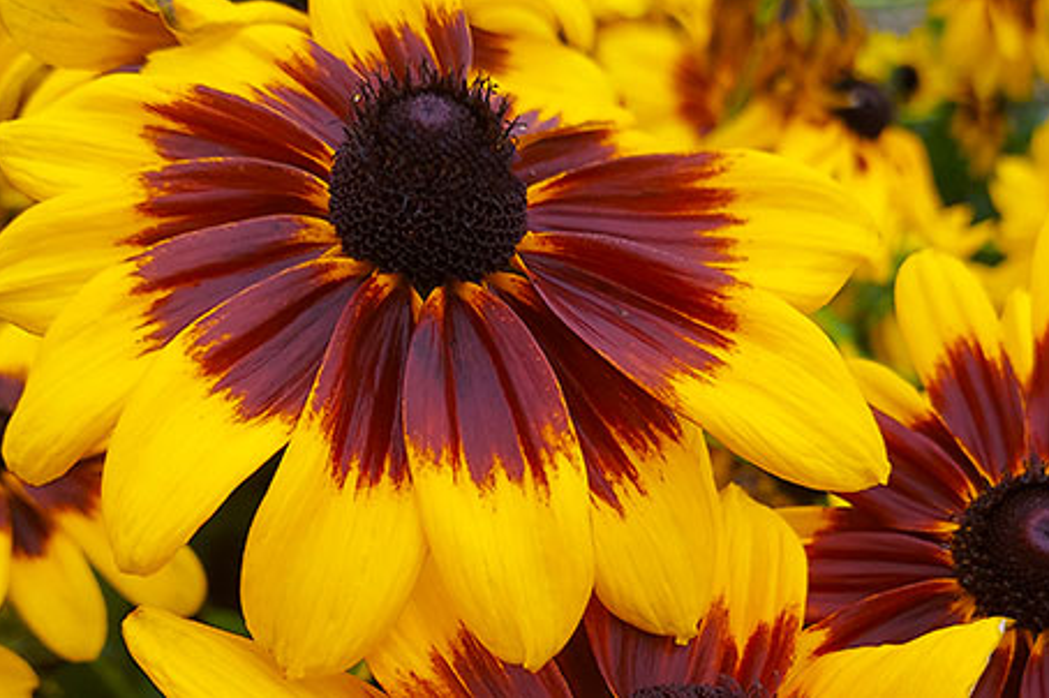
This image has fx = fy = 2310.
<question>How wide does the hand have to open to take the petal with red base located at (x=495, y=474) (millimetres)? Answer in JSON.</question>
<answer>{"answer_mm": 17}</answer>
<question>How wide does the hand have to open to take the flower petal located at (x=338, y=505) (millimetres)? Answer in JSON.</question>
<answer>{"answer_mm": 15}</answer>
<question>How wide does the hand have to open to take the dark brown flower center located at (x=428, y=181) (millimetres)? Answer in JSON.</question>
<answer>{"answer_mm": 20}</answer>
